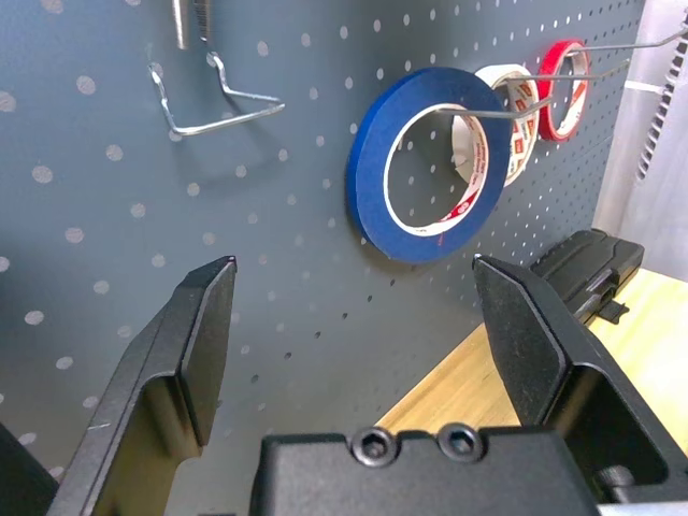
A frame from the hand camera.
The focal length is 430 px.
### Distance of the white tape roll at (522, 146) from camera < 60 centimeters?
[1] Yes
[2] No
1

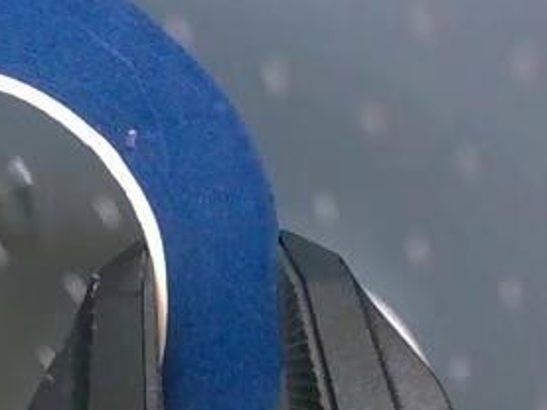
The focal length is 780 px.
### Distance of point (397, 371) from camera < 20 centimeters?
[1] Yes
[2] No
1

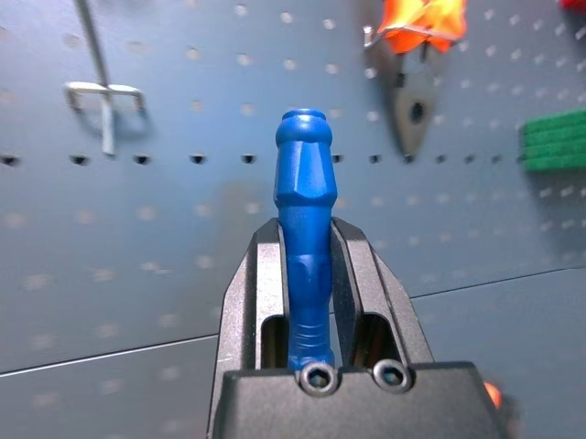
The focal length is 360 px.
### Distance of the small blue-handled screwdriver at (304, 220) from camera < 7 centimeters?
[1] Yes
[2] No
2

